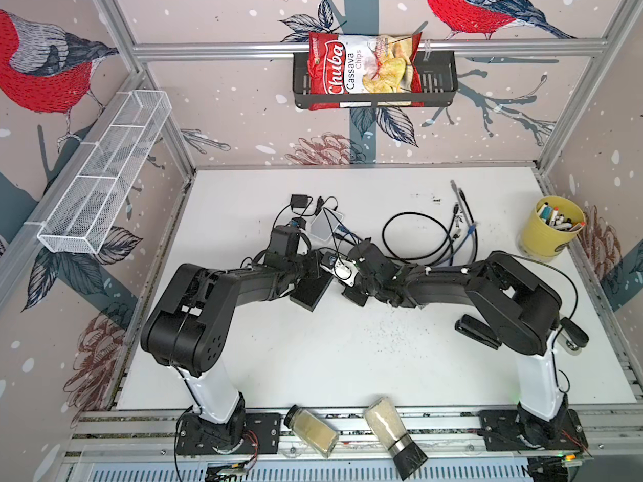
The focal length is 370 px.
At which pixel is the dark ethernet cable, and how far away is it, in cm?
(461, 191), 117.6 cm
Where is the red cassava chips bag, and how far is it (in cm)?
(346, 71), 91.3 cm
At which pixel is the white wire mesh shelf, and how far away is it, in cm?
(98, 188), 77.1 cm
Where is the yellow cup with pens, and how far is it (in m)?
(554, 222), 0.939 m
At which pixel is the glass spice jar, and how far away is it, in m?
(319, 435), 0.708 m
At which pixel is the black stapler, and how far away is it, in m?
(473, 328), 0.856 m
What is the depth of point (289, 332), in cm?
88.7
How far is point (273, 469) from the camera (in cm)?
70.7
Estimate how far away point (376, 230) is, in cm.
106.8
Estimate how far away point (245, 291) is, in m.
0.597
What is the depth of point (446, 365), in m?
0.834
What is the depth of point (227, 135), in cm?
120.5
